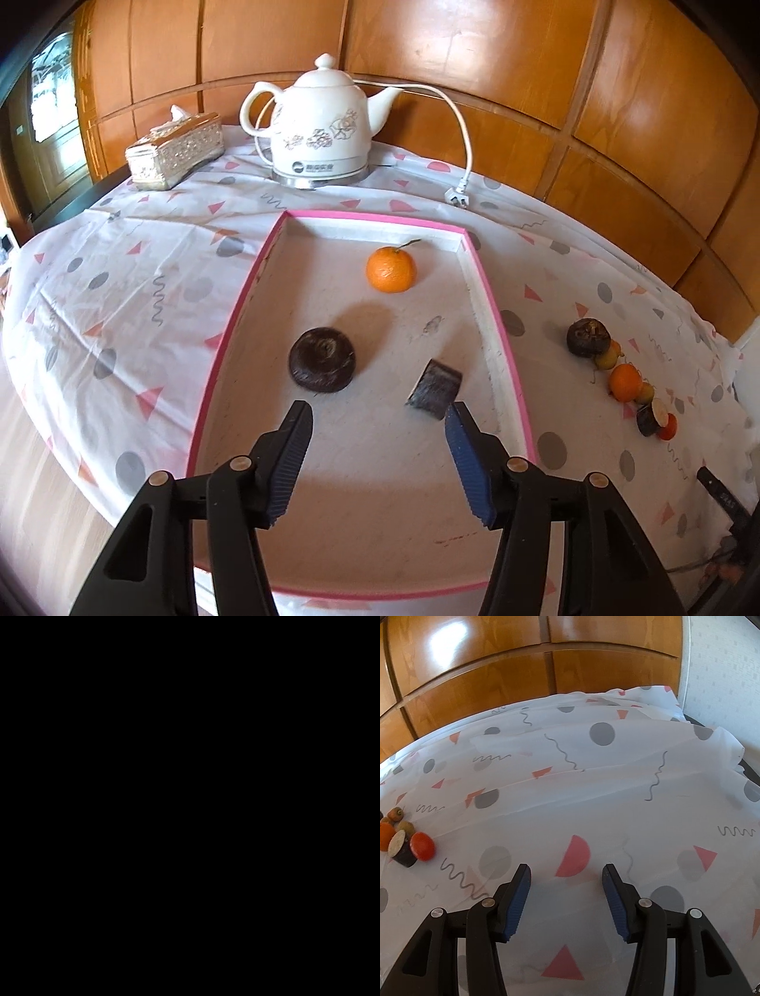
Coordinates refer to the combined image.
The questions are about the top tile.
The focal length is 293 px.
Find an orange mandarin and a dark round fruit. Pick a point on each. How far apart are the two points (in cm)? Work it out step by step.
Orange mandarin: pixel (390, 269), depth: about 22.3 cm
Dark round fruit: pixel (322, 359), depth: about 17.0 cm
Offset in the image plane: about 7.7 cm
Depth offset = 22.3 - 17.0 = 5.3 cm
Total distance = sqrt(offset in the image plane^2 + depth offset^2) = sqrt(7.7^2 + 5.3^2) = 9.3 cm
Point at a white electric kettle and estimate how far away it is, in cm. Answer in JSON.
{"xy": [322, 127], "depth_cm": 29.7}
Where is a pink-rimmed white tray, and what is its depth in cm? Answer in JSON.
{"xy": [453, 316], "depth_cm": 23.7}
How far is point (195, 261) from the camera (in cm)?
24.8
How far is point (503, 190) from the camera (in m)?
0.40
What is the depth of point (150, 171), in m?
0.32
